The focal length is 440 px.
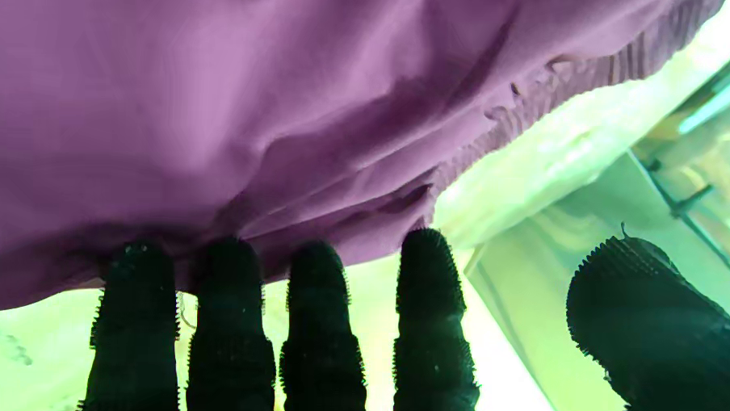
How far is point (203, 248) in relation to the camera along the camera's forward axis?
123 millimetres

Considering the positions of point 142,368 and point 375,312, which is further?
point 375,312

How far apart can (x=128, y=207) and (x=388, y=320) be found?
42.7 cm

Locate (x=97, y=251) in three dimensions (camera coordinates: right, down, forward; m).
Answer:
(-0.073, 0.012, 0.114)

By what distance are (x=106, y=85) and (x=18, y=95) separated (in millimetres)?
15

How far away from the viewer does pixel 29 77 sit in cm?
7.6

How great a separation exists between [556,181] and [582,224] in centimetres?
21.3

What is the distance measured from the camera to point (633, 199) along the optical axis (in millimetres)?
834

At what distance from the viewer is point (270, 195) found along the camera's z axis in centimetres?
12.6

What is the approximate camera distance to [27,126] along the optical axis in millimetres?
82

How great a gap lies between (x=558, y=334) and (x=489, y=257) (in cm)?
13.8

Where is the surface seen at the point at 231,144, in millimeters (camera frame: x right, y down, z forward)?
(-33, -15, 110)

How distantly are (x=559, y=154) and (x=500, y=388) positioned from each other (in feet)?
0.916

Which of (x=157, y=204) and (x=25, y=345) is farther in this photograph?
(x=25, y=345)

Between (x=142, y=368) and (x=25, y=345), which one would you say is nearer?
(x=142, y=368)

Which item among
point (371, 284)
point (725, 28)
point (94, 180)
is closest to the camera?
point (94, 180)

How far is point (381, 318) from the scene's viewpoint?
50.3 centimetres

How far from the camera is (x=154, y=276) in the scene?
0.094 meters

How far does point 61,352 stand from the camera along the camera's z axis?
151 mm

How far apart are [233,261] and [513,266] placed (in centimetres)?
57.2

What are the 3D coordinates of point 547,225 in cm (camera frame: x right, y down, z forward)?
(28.0, 3.3, 69.8)

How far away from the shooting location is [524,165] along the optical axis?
39.8 cm

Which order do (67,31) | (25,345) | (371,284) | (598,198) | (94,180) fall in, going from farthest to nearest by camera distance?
(598,198), (371,284), (25,345), (94,180), (67,31)
